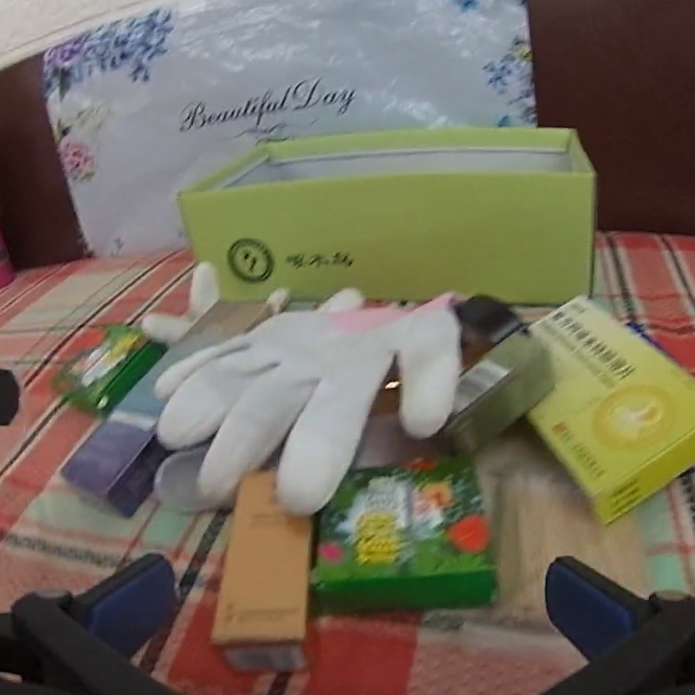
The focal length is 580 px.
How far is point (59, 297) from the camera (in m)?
0.501
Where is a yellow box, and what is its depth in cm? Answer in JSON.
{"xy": [626, 418], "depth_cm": 21.7}
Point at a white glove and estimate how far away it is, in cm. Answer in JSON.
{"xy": [305, 376], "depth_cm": 24.7}
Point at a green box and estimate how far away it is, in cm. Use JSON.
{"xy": [422, 213], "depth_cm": 34.3}
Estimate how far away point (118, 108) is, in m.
0.493
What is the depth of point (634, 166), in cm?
44.0
